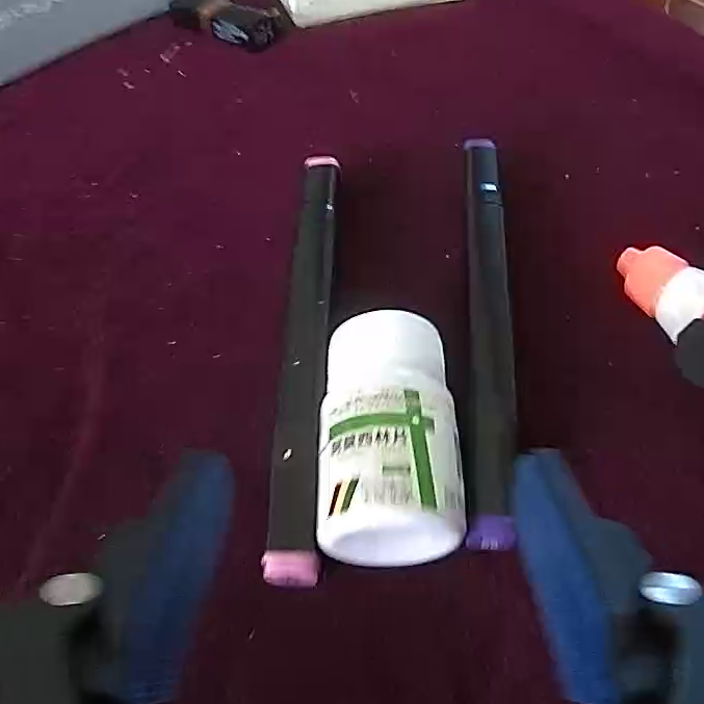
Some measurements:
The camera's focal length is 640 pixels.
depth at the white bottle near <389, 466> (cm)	14
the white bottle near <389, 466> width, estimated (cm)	3
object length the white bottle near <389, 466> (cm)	6
